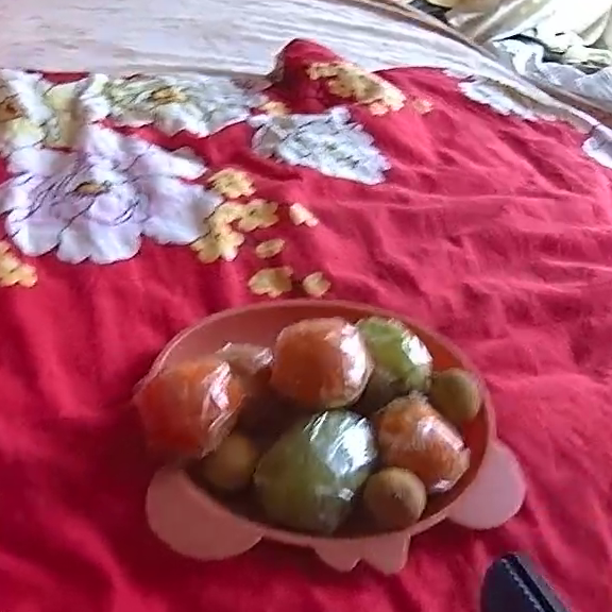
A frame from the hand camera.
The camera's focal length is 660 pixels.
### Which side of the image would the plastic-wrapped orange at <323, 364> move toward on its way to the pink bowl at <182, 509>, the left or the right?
left

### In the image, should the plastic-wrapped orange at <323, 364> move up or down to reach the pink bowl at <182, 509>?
down

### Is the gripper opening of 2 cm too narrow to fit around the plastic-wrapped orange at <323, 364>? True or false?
true

